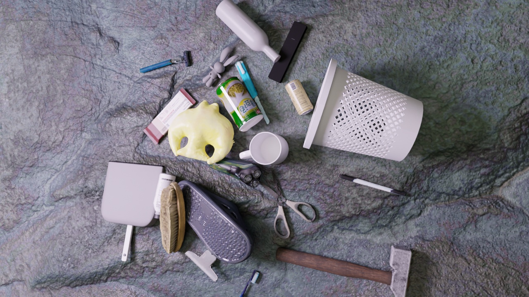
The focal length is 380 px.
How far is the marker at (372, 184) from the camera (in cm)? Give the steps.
Opposite edges: (339, 175), (406, 194)
True span parallel to the image plane ≈ 16.0 cm
Apparent span = √((406 - 339)² + (194 - 175)²) = 70 px
Depth = focal length × true span / apparent span = 380 × 16.0 / 70 = 86.9 cm
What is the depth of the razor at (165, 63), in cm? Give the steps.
Opposite edges: (140, 69), (191, 61)
True span parallel to the image plane ≈ 13.7 cm
Apparent span = √((191 - 140)² + (69 - 61)²) = 52 px
Depth = focal length × true span / apparent span = 380 × 13.7 / 52 = 100.1 cm
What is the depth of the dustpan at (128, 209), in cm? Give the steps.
Opposite edges: (136, 163), (122, 260)
True span parallel to the image plane ≈ 26.2 cm
Apparent span = √((136 - 122)² + (260 - 163)²) = 98 px
Depth = focal length × true span / apparent span = 380 × 26.2 / 98 = 101.6 cm
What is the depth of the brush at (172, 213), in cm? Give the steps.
Opposite edges: (172, 182), (172, 252)
True span parallel to the image plane ≈ 17.4 cm
Apparent span = 252 - 182 = 70 px
Depth = focal length × true span / apparent span = 380 × 17.4 / 70 = 94.5 cm
